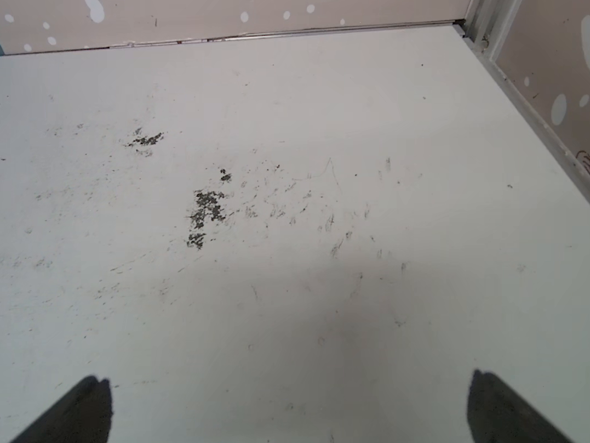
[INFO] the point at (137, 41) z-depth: 41 centimeters
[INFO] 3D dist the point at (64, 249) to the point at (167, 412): 12 centimeters
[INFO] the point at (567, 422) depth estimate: 20 centimeters
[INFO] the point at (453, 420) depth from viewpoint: 20 centimeters
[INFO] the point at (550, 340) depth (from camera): 22 centimeters
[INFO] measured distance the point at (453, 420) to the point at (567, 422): 6 centimeters
